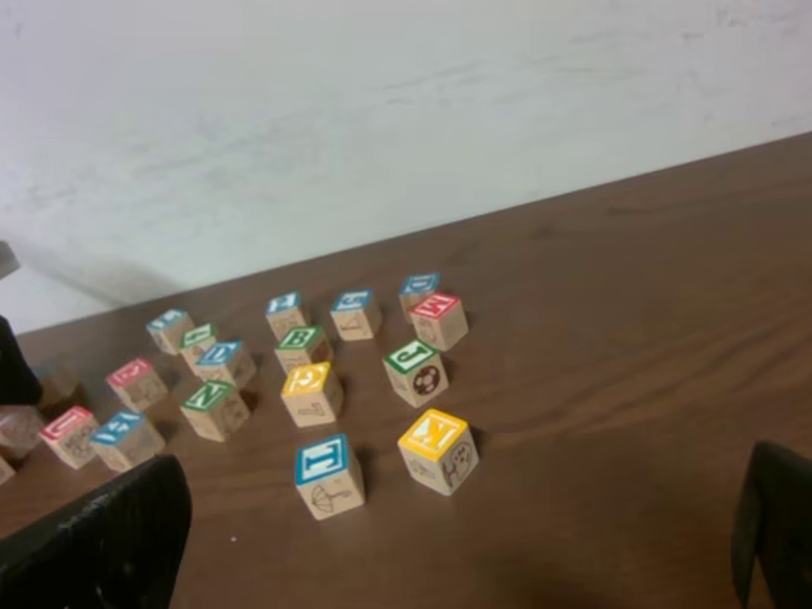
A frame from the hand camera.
Prompt: Looking at the image, does the yellow block seen at x=435, y=432 sit to the right of the end effector? Return JSON.
Response: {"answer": false}

Prompt: In gripper-forward terms, how far away is the yellow block seen at x=435, y=432 from the tips (centimeters)? Return JSON.
Response: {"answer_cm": 17.2}

